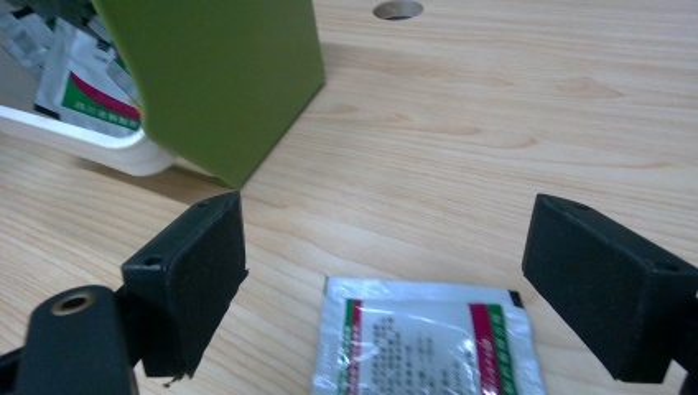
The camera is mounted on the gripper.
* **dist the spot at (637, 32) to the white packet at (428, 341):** 30.3 cm
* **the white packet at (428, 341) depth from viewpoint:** 13.5 cm
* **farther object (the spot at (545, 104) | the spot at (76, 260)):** The spot at (545, 104)
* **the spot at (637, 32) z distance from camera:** 27.6 cm
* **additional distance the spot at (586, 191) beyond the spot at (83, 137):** 2.8 cm
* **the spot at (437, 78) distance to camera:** 26.6 cm
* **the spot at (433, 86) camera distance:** 25.9 cm
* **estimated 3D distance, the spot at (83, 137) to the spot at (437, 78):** 22.3 cm
